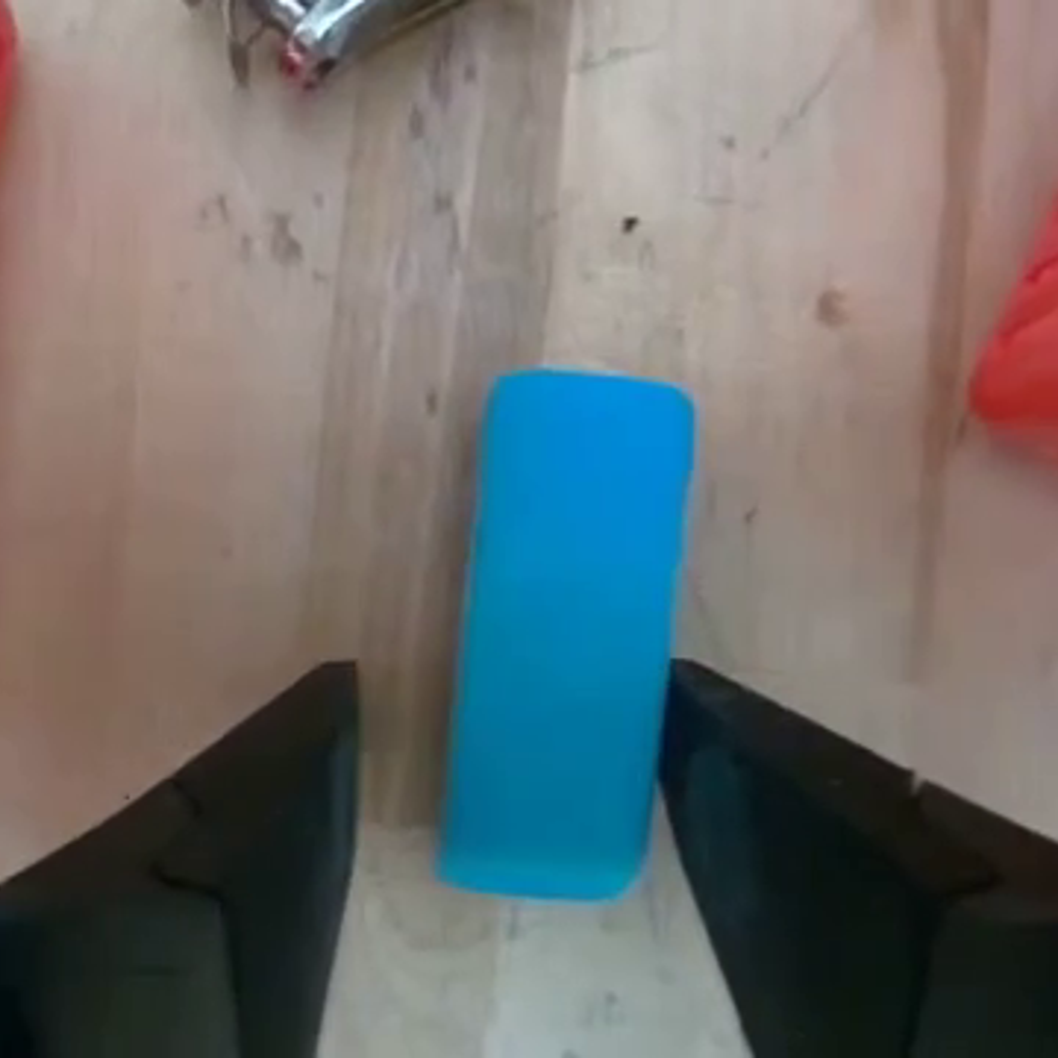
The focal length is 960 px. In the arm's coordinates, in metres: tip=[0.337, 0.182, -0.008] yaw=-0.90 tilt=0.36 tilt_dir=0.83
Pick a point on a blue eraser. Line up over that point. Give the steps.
Blue eraser: at (565, 659)
Where the gripper would land: (511, 693)
Offset right in the image ~ 0.004 m
Offset up in the image ~ 0.007 m
Image right, in the arm's axes = (cos(yaw), sin(yaw)) = (cos(-0.90), sin(-0.90)) = (0.622, -0.783)
Image up, in the arm's axes = (-sin(yaw), cos(yaw)) = (0.783, 0.622)
Move = offset right * image right + offset up * image up = 0.004 * (0.622, -0.783) + 0.007 * (0.783, 0.622) = (0.008, 0.001) m
Goal = tip + move = (0.337, 0.182) + (0.008, 0.001) = (0.345, 0.183) m
Distance to move = sqrt(0.008**2 + 0.001**2) = 0.008 m
Lined up before the move (within 0.02 m)? 0.008 < 0.02, so yes
